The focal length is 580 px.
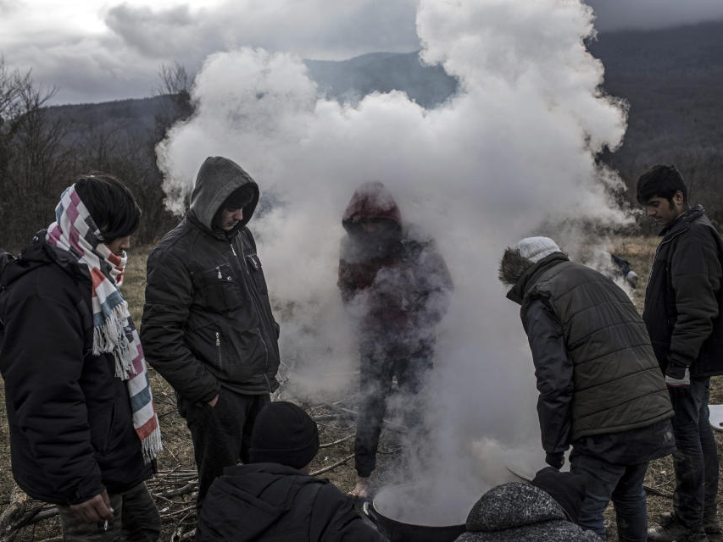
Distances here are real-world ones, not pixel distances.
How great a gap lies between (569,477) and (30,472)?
2.02 metres

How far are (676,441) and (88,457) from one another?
10.6 feet

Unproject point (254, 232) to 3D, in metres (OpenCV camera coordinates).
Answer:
(-1.14, -0.41, 6.15)

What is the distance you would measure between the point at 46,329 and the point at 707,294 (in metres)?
3.36

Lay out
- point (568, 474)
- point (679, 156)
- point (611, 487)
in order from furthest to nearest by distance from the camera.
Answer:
point (679, 156) → point (611, 487) → point (568, 474)

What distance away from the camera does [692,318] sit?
3.29 m

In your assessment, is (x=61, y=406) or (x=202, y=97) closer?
(x=61, y=406)

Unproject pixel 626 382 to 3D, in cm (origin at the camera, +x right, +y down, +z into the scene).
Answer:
(124, 52, 267)

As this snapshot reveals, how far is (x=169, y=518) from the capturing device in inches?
150

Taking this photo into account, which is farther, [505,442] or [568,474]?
[505,442]

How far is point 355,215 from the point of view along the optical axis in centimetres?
427

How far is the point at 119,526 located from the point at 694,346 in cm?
313

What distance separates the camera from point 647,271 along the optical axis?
13.5 meters

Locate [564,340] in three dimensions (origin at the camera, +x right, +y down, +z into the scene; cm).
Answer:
(97, 34, 275)

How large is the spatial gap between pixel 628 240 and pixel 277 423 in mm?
19582

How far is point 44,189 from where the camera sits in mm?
18393

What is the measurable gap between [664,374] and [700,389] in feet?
0.72

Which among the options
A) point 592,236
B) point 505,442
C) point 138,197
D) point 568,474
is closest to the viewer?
point 568,474

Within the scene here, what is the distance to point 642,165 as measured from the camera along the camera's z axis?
44.9 meters

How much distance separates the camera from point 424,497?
3545 millimetres

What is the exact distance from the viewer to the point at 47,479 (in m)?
2.22

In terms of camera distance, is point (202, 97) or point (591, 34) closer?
point (591, 34)

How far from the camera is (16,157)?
1814cm
